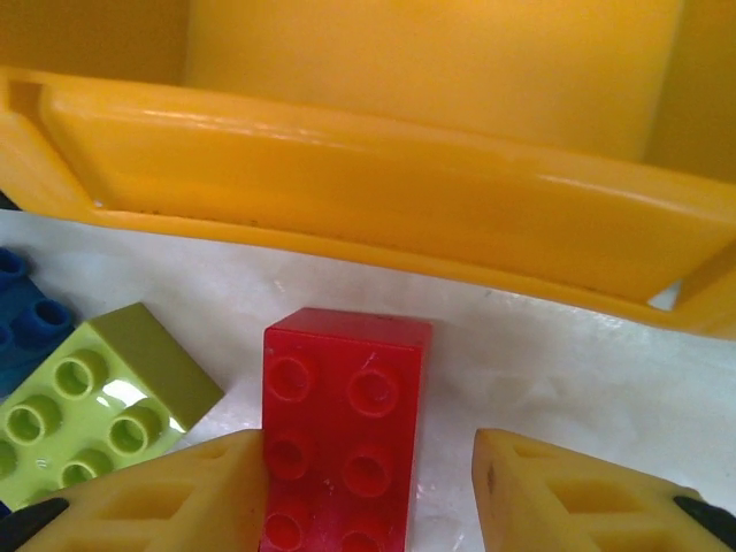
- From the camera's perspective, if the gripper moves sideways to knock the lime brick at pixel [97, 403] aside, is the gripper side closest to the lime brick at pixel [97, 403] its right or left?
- Left.
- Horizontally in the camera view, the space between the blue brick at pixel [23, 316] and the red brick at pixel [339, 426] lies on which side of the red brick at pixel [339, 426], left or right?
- Left.
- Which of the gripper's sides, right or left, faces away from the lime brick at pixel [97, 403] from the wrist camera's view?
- Right.
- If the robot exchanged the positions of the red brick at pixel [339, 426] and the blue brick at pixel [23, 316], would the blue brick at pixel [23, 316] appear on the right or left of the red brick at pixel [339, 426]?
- Right.
